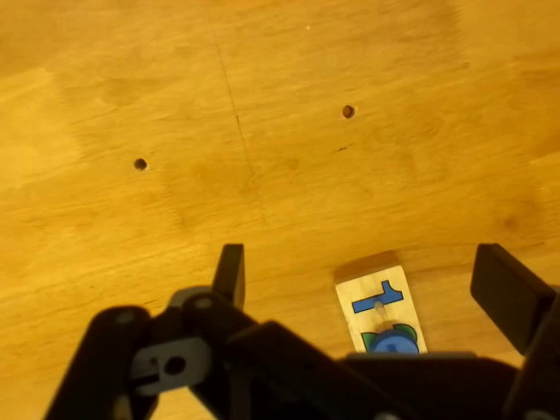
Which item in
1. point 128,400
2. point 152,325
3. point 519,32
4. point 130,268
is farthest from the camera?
point 130,268

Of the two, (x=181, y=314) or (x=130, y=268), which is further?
(x=130, y=268)

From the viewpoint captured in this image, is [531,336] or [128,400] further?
[531,336]

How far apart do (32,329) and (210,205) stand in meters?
0.188

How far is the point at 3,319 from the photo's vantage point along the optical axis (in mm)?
362

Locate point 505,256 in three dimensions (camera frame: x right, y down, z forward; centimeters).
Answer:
(7.6, 1.6, 14.4)

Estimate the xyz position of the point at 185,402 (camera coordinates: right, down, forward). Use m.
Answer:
(-0.082, 0.168, 0.375)

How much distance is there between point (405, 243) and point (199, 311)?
0.836 feet

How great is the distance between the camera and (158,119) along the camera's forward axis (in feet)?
1.053

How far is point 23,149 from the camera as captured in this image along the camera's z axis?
33.0cm

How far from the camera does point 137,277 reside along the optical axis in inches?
13.76

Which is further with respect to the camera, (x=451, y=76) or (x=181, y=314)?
(x=451, y=76)

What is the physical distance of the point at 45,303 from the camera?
0.358 m

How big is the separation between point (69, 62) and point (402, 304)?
311 mm

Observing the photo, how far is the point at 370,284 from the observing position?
1.095ft

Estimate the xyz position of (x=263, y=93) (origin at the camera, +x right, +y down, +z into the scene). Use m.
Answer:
(-0.012, -0.085, 0.314)

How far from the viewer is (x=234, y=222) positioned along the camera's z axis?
0.336 meters

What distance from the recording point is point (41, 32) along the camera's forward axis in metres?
0.311

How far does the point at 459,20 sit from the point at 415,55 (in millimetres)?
37

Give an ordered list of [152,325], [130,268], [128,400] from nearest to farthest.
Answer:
[128,400], [152,325], [130,268]

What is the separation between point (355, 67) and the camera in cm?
30.7

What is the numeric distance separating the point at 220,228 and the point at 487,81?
225mm

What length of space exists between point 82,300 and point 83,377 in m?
0.300
